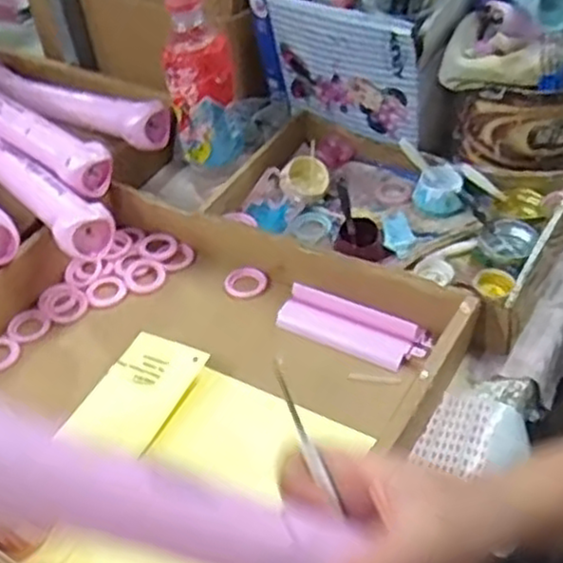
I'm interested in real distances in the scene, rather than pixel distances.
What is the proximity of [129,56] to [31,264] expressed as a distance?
0.995 ft

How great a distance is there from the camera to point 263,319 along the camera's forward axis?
62.1cm

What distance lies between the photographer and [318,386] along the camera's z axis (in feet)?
1.842

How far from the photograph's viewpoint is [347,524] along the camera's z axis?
1.062ft

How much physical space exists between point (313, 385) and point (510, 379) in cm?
15.0

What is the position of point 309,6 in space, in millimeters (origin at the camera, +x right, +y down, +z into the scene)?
(24, -243, 672)

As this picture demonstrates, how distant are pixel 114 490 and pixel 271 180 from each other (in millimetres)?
497

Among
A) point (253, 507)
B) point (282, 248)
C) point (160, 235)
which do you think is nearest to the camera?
point (253, 507)

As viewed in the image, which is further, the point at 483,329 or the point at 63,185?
the point at 63,185

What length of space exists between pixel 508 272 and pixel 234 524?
418 mm

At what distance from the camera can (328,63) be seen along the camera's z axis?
2.312 feet

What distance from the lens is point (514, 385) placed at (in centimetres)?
56.1

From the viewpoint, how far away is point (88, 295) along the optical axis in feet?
2.151

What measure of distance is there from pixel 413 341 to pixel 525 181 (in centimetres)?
21.5

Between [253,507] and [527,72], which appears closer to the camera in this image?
[253,507]

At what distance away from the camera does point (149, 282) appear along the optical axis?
66.7 cm

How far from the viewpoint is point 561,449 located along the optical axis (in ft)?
1.199

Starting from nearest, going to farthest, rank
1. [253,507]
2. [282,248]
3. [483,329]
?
[253,507] → [483,329] → [282,248]

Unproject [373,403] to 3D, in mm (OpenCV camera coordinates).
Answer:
(69, 92, 545)

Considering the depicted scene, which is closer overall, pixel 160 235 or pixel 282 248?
pixel 282 248

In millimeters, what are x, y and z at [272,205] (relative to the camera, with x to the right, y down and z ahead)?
(-10, -72, 711)

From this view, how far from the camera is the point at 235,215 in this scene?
2.287 feet

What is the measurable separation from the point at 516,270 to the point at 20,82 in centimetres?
56.3
